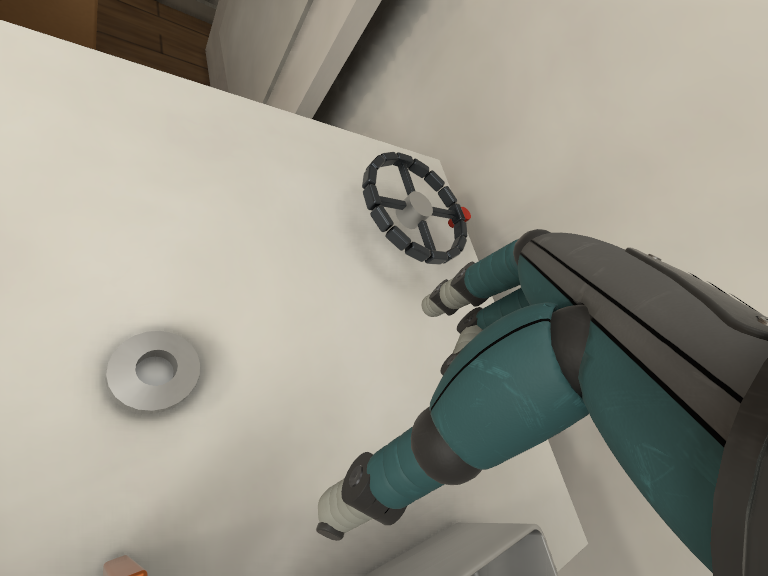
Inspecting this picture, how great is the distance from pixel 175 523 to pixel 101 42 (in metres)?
1.92

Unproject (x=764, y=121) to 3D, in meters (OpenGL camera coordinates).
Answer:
(0.441, 0.193, -0.440)

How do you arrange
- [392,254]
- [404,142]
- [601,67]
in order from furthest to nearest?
1. [404,142]
2. [601,67]
3. [392,254]

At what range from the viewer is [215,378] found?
293 millimetres

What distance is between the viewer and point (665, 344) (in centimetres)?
5.6

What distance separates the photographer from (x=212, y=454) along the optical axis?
0.887ft

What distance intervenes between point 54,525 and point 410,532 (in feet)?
0.83

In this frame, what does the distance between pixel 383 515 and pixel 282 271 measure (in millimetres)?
297

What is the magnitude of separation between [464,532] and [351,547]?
98mm

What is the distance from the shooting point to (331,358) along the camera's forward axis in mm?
360

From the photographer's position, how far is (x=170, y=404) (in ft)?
0.85

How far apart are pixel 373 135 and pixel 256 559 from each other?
97.9cm

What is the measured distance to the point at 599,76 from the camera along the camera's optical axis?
1.905 feet

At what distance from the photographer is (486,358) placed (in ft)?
0.26

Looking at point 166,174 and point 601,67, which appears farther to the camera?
point 601,67

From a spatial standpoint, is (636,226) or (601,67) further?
(601,67)

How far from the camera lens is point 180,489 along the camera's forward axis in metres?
0.25

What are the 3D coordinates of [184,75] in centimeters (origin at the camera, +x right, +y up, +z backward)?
(-86.5, 92.2, -164.4)

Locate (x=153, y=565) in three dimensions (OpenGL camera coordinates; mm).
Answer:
(-139, -167, -228)

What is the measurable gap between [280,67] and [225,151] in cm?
85.7

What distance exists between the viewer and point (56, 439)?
22.7cm

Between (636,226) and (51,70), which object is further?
(636,226)

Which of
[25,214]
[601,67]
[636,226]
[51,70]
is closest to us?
[25,214]
